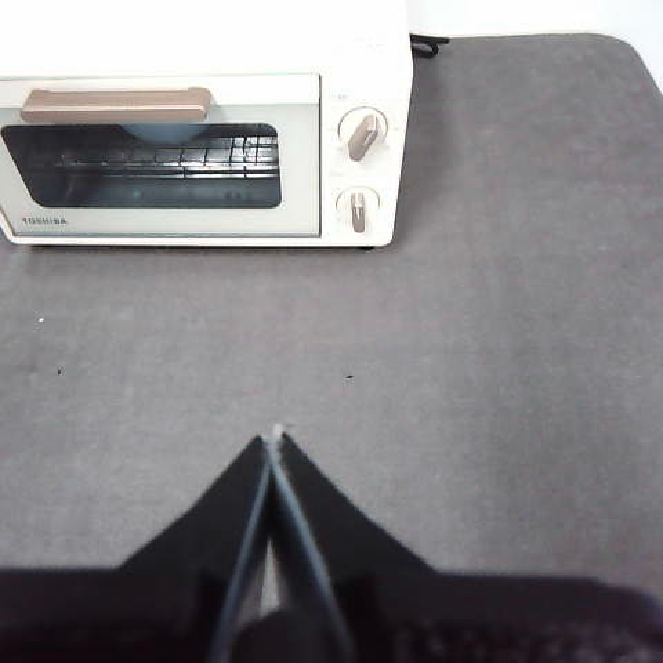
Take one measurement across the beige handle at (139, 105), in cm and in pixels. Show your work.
Real size ≈ 13.2 cm
Edge pixels: (22, 107), (209, 104)
Size in the image = √((209 - 22)² + (107 - 104)²) = 187 px
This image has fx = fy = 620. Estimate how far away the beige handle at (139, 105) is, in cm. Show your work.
Depth = focal length · real size / size in the image = 620 · 13.2 / 187 = 43.8 cm
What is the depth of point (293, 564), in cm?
10.0
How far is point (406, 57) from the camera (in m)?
0.437
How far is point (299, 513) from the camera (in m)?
0.095
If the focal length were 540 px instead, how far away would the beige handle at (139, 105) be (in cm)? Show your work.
Depth = focal length · real size / size in the image = 540 · 13.2 / 187 = 38.1 cm
